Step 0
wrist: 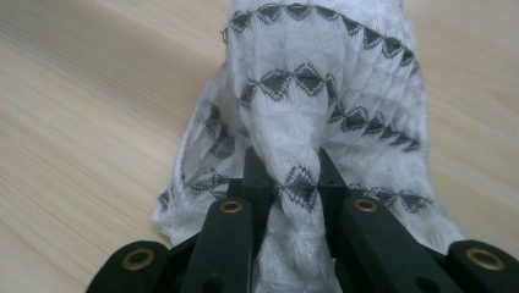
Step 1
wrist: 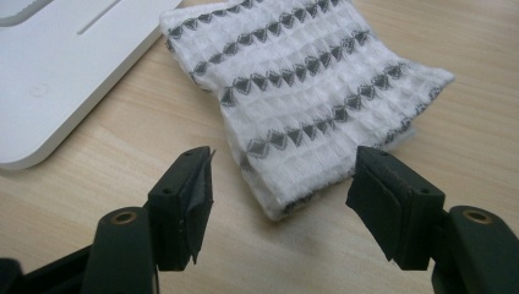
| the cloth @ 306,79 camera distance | 158 mm |
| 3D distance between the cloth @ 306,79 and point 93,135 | 132 mm |
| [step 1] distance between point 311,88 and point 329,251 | 90 mm |
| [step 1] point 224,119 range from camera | 137 mm |
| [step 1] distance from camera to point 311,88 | 157 mm |
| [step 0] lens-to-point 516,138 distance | 139 mm |
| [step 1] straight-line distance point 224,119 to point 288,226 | 64 mm |
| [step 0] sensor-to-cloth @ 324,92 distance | 80 mm |
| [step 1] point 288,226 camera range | 139 mm |
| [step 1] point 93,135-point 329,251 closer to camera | Point 329,251 |
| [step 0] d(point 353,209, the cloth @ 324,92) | 35 mm |
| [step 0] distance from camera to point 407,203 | 92 mm |
